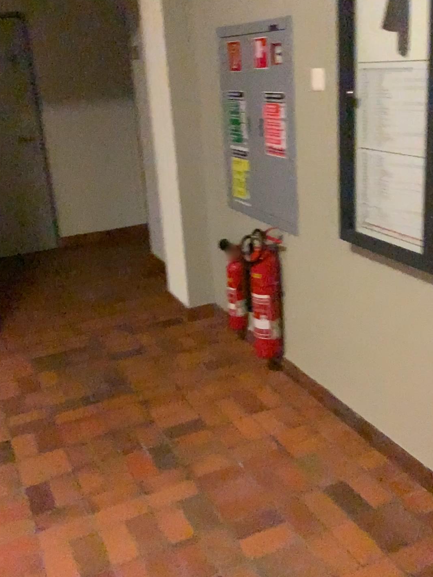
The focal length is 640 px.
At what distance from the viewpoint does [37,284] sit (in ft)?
16.2

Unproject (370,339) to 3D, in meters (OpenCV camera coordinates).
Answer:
(0.62, 0.21, 2.59)

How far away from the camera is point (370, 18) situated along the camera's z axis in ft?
7.06

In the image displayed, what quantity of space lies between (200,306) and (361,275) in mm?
1741

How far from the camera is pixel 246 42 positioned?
10.1 feet

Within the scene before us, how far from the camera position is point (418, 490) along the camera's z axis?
241cm

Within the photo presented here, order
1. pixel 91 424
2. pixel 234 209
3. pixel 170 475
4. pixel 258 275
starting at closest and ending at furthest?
pixel 170 475, pixel 91 424, pixel 258 275, pixel 234 209

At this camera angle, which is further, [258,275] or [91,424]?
[258,275]

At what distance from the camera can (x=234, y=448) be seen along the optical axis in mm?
2782

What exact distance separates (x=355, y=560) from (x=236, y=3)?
8.18ft

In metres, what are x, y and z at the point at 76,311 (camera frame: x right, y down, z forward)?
(-0.94, 0.16, 4.39)

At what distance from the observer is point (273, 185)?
3109 millimetres

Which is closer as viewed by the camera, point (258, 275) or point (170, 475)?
point (170, 475)

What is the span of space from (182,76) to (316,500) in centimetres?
246

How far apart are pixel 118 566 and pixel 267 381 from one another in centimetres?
134

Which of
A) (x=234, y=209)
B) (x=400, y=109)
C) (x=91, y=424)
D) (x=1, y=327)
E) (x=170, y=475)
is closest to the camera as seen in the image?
(x=400, y=109)

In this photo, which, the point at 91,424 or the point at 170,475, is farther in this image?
the point at 91,424

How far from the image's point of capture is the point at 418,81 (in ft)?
6.61

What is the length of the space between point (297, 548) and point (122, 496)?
0.72m

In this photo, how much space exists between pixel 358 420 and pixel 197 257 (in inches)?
63.4

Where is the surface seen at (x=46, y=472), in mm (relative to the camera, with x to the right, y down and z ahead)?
(-699, 755, 2710)

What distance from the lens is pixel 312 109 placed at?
265 centimetres

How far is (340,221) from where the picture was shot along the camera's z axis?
2.63 m
